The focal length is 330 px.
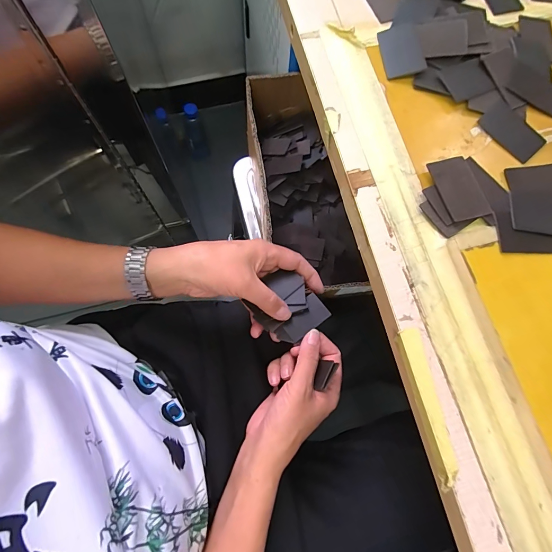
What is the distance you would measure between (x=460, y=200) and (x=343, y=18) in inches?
8.90

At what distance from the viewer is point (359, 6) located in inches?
13.25

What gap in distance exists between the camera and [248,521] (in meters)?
0.298

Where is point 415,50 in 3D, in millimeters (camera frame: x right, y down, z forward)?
(130, -210, 305)

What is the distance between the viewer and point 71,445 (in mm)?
202

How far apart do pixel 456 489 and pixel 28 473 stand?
26.0 cm

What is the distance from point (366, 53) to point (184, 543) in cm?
45.6

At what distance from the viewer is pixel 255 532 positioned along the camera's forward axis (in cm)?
29.7

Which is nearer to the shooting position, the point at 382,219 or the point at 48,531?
the point at 48,531

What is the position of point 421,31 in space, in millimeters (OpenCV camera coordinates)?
(138, -232, 311)

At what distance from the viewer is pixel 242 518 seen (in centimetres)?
30.0

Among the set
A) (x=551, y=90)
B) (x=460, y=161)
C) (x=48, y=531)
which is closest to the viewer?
(x=48, y=531)

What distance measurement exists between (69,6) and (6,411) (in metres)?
0.547

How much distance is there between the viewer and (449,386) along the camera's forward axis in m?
0.235

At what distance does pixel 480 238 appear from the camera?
259 mm

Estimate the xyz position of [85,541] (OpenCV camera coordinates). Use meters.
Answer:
(-0.108, 0.151, 0.187)

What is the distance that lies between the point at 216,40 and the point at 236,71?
0.411ft

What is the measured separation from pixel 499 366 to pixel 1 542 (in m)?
0.310

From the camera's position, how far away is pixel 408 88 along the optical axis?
30.3 centimetres

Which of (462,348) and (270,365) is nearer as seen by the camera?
(462,348)

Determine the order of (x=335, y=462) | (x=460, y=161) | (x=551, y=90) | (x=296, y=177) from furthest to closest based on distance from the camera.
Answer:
1. (x=296, y=177)
2. (x=335, y=462)
3. (x=551, y=90)
4. (x=460, y=161)

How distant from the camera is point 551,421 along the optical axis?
0.741ft

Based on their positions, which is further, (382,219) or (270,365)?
(270,365)
